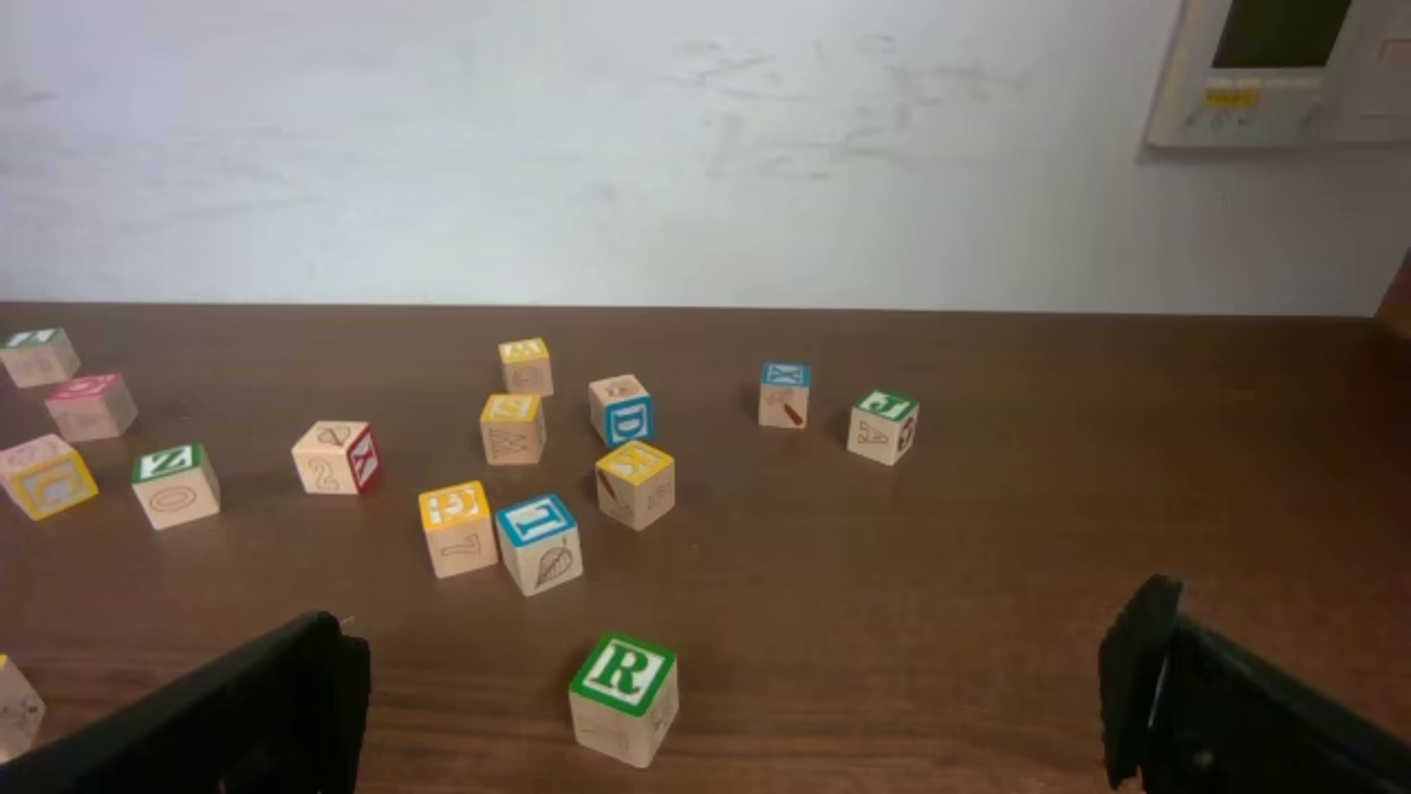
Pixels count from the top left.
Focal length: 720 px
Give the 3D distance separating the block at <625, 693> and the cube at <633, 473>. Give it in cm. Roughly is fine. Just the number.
13
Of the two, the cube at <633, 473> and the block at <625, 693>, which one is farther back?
cube
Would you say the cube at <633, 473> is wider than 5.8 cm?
nope
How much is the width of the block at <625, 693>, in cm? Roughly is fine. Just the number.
4
